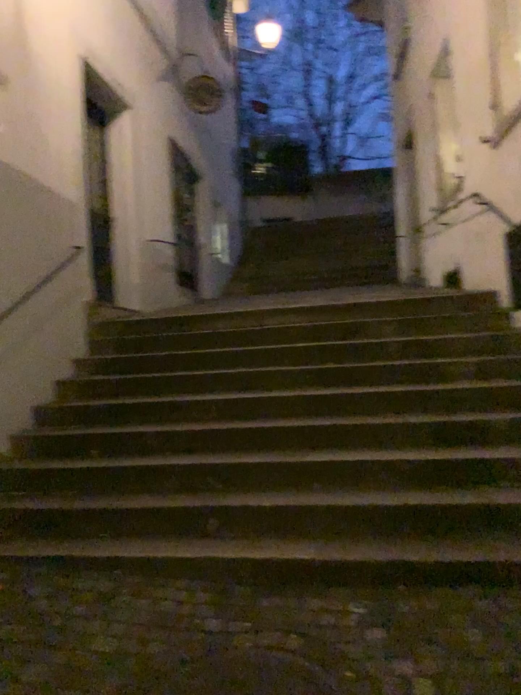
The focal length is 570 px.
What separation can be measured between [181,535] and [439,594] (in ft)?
4.32

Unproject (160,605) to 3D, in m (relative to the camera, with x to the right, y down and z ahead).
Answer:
(-0.43, 1.15, 2.47)

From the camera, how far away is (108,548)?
2.94 metres

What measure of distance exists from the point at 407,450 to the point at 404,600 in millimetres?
1040

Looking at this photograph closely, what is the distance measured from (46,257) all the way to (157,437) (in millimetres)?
1714

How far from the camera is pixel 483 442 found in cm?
332

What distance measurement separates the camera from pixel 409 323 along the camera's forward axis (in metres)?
4.66

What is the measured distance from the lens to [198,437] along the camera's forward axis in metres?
3.72

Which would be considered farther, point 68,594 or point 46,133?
point 46,133

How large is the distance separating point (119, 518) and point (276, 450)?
3.27 feet

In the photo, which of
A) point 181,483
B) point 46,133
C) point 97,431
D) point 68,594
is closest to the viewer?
point 68,594

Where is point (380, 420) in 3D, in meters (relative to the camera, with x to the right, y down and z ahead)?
(0.77, 0.51, 3.63)

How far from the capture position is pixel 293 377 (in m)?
4.30

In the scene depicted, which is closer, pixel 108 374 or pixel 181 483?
pixel 181 483

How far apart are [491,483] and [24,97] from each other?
13.3 feet

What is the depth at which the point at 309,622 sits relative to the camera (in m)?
2.32

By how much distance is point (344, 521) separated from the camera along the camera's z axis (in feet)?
9.60

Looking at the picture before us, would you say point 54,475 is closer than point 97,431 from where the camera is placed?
Yes

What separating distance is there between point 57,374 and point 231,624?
2.70m

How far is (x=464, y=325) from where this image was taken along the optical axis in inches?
172

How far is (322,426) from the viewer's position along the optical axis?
144 inches

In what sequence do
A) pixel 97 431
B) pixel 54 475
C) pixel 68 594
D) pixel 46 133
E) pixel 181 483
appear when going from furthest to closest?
pixel 46 133 > pixel 97 431 > pixel 54 475 > pixel 181 483 > pixel 68 594

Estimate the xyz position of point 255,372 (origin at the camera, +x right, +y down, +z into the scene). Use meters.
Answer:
(-0.03, 0.25, 4.45)
